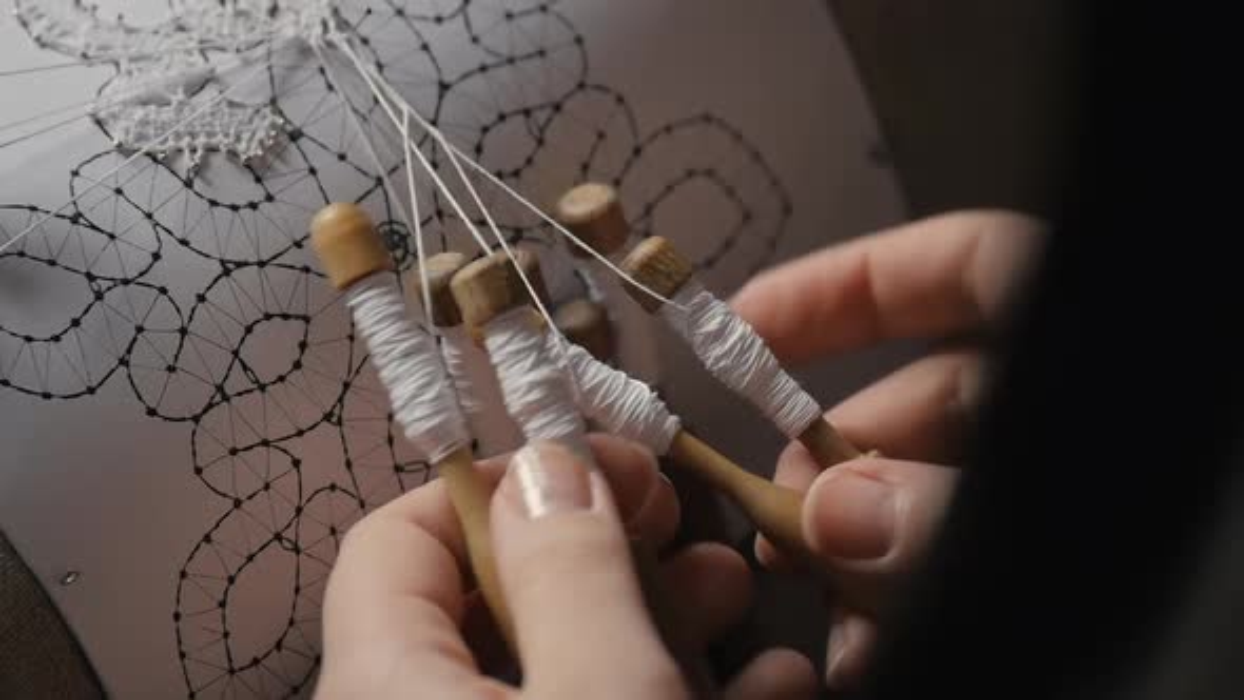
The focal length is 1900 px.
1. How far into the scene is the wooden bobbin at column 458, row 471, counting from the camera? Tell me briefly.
I'd say 0.317 metres.
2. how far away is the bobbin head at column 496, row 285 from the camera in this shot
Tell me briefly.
The depth is 0.309 metres.
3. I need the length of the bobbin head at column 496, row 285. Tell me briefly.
around 0.014 metres
